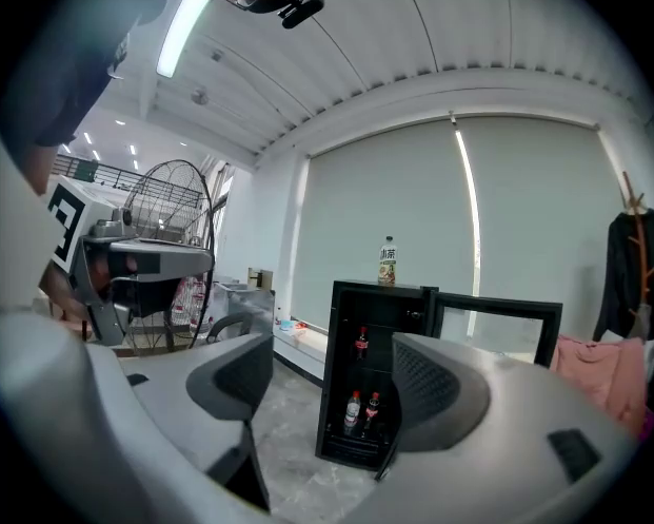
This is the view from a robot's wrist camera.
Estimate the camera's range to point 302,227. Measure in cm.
207.5 cm
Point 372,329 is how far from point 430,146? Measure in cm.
179.4 cm
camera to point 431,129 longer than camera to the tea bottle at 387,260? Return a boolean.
True
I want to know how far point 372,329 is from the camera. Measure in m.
0.741 m
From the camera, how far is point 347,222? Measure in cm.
170.4 cm
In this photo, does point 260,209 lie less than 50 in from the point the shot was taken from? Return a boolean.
False
